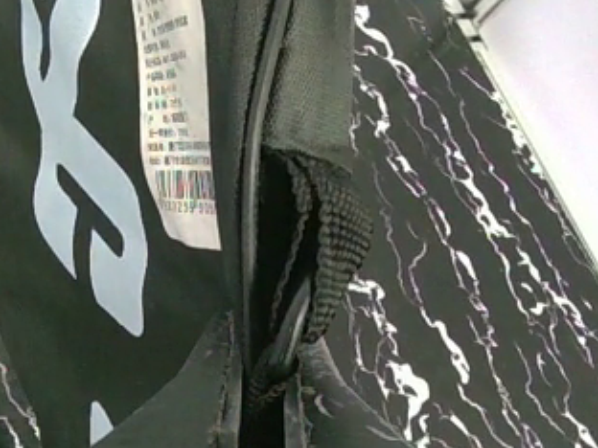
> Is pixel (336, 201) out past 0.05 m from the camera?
yes
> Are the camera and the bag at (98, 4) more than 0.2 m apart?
no
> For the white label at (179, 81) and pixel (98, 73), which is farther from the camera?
Ranking the white label at (179, 81) and pixel (98, 73) by depth, the farther comes out as pixel (98, 73).
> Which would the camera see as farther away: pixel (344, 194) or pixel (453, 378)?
Between pixel (344, 194) and pixel (453, 378), the more distant from the lens is pixel (453, 378).
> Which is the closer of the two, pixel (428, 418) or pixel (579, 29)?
Between pixel (428, 418) and pixel (579, 29), the one closer to the camera is pixel (428, 418).
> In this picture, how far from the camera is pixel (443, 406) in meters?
The picture puts pixel (443, 406) at a depth of 0.563 m.
